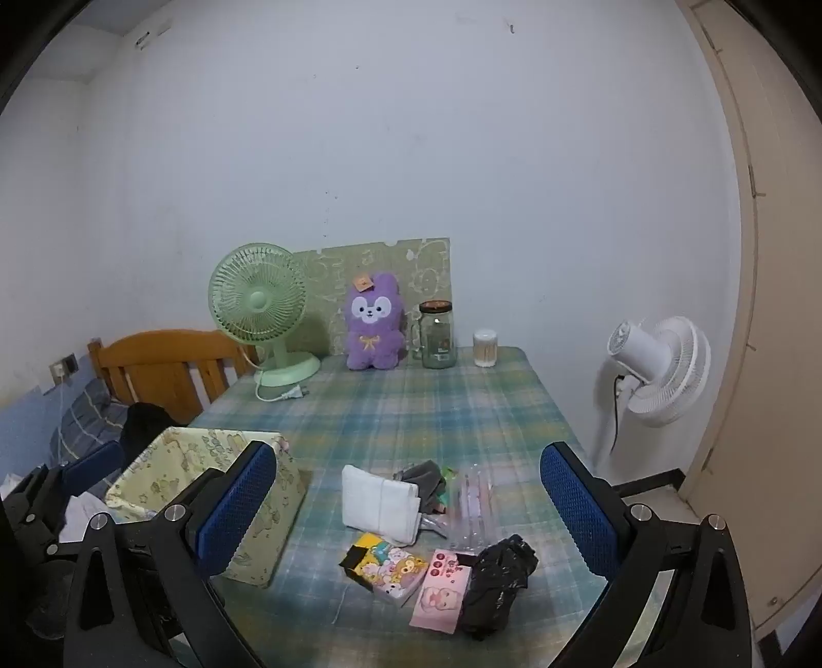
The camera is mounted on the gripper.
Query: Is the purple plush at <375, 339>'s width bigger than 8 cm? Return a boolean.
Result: True
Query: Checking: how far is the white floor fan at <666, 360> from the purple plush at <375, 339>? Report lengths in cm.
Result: 69.6
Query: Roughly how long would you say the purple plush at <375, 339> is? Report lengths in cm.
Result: 21.3
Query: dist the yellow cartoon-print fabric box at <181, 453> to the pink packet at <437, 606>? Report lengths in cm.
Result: 38.0
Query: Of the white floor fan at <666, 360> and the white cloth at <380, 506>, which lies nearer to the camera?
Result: white cloth
